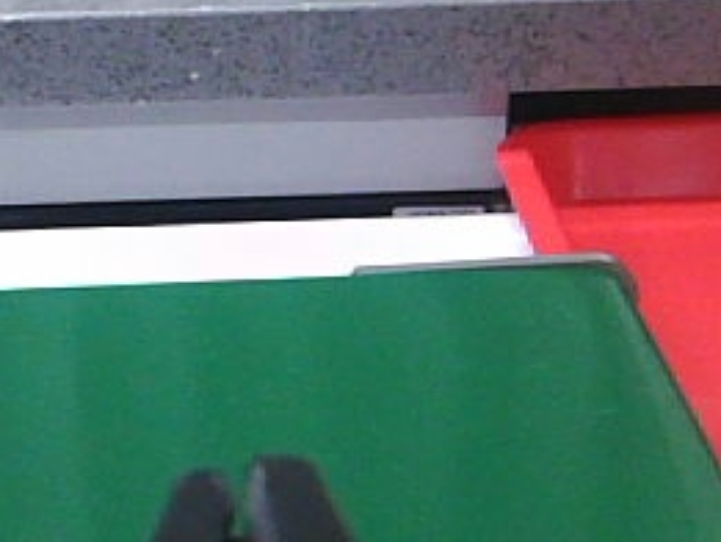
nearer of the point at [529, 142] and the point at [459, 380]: The point at [459, 380]
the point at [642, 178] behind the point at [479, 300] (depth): 19 centimeters
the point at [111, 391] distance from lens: 34 centimeters
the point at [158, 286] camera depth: 38 centimeters
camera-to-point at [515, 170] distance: 54 centimeters
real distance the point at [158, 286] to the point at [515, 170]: 21 centimeters
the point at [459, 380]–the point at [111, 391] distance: 9 centimeters
